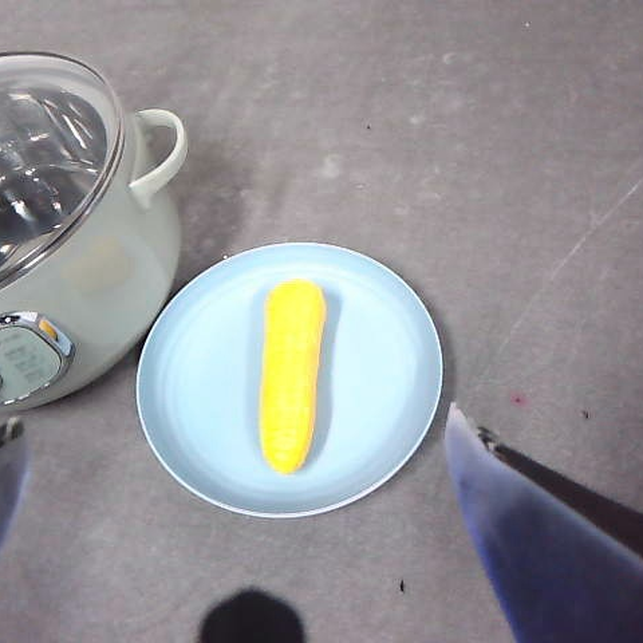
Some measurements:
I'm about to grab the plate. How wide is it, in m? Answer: Approx. 0.198 metres
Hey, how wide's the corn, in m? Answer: Approx. 0.035 metres
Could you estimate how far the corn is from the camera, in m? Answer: Approx. 0.399 metres
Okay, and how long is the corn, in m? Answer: Approx. 0.131 metres
